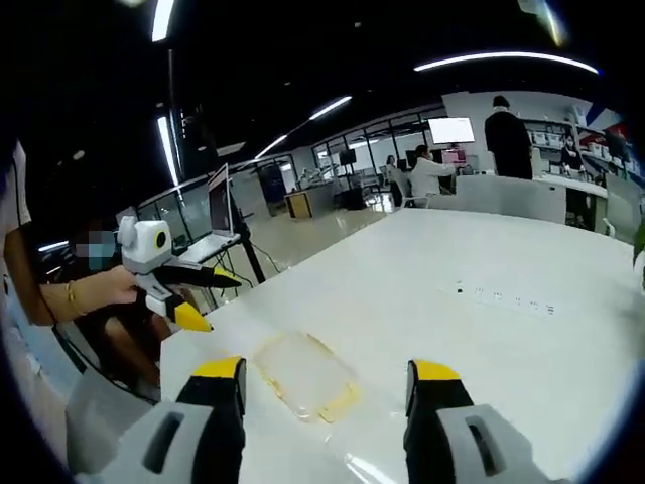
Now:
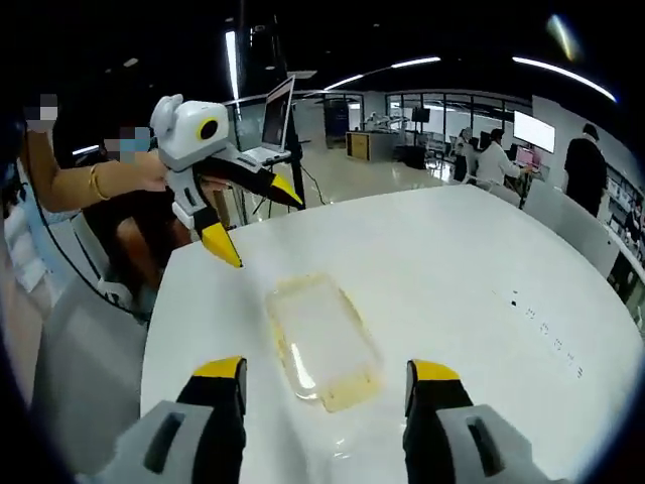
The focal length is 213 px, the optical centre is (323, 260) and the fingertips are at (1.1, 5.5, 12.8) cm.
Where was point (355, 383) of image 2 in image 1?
[342, 396]
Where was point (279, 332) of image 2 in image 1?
[270, 377]
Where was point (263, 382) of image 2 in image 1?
[268, 416]
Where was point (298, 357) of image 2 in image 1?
[291, 390]
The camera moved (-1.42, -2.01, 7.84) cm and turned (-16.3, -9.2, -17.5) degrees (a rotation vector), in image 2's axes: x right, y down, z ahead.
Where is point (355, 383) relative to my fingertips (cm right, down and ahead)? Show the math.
Match in image 1: (342, 396)
Lens distortion: too large to triangulate
Depth by eye ≈ 19.8 cm
Right of the camera ≈ 3.4 cm
Down from the camera ≈ 13.2 cm
Offset = (right, down, depth) - fingertips = (3.4, 13.2, 19.8) - (1.1, 5.5, 12.8) = (2.3, 7.7, 7.0) cm
Between the fingers? no
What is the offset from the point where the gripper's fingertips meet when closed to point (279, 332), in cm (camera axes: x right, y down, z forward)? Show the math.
Match in image 1: (270, 377)
Lens distortion: too large to triangulate
Depth by eye ≈ 25.9 cm
Right of the camera ≈ -5.7 cm
Down from the camera ≈ 9.3 cm
Offset = (right, down, depth) - fingertips = (-5.7, 9.3, 25.9) - (1.1, 5.5, 12.8) = (-6.8, 3.8, 13.1) cm
Between the fingers? no
